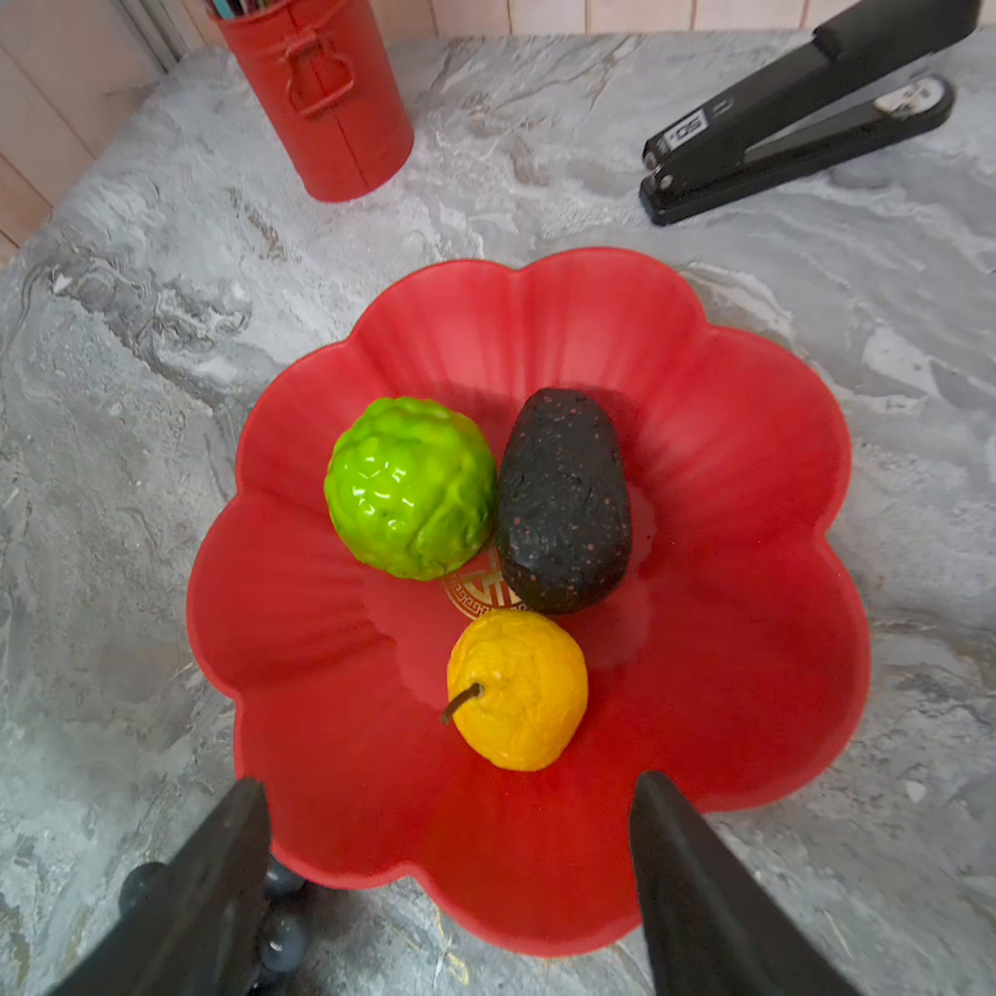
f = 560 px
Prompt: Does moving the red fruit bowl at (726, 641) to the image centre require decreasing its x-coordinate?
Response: yes

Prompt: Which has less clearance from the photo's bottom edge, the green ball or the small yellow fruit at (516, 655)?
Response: the small yellow fruit

